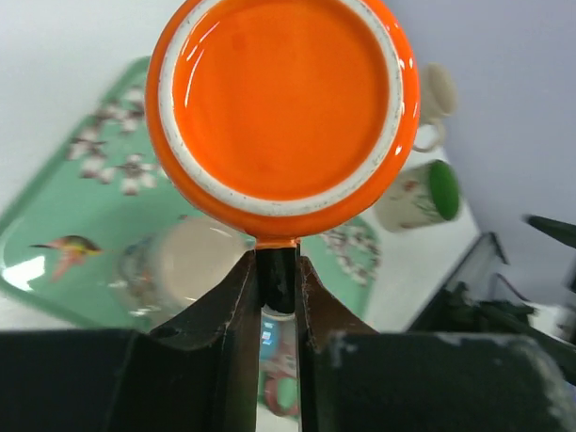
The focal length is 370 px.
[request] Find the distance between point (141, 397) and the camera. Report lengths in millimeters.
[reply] I'd estimate 40 millimeters.
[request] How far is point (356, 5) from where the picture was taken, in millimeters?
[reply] Approximately 106 millimeters.
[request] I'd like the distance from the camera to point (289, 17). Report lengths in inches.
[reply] 4 inches.
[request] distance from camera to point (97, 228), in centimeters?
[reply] 37 centimeters, roughly.
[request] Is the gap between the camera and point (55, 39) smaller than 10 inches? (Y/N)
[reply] N
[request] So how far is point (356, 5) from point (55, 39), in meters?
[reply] Straight line: 0.41 meters.
